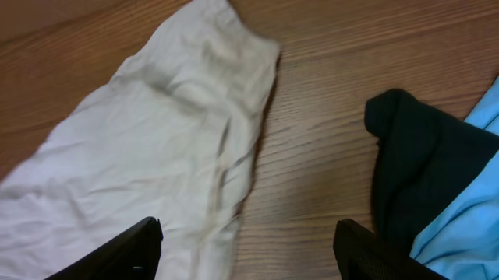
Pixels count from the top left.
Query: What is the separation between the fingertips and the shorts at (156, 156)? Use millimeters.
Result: 294
